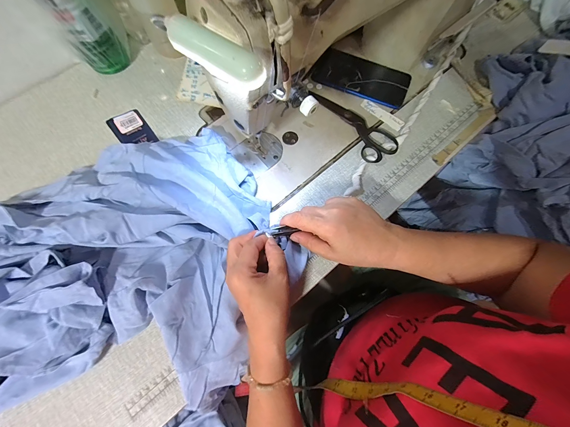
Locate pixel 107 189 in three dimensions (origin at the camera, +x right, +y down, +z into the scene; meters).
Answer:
(-0.221, -0.030, 0.318)

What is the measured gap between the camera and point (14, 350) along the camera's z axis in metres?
0.299

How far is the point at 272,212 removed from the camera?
36.6 centimetres

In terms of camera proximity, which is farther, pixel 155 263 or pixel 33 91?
pixel 33 91

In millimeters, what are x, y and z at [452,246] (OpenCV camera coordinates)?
(198, 39, 301)

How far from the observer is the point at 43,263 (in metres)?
0.307

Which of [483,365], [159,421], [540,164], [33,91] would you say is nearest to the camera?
[483,365]

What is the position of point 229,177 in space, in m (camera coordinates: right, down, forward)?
(-0.077, -0.050, 0.352)

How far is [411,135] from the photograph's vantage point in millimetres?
402

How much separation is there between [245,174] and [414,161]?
258 mm

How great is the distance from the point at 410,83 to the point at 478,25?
0.620 feet

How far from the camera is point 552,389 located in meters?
0.175

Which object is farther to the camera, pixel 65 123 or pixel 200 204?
pixel 65 123

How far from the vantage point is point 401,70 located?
0.436 meters

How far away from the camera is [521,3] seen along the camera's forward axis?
1.613 ft

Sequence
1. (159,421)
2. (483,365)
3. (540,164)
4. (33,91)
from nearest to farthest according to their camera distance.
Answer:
(483,365)
(159,421)
(540,164)
(33,91)

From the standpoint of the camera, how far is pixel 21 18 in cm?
36.1

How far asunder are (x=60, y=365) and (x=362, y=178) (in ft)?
1.469

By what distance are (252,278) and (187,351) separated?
0.391ft

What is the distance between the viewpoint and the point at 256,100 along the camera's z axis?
0.241 metres

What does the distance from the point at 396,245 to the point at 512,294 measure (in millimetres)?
169

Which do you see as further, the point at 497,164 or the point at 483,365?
the point at 497,164

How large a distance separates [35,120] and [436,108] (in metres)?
0.652
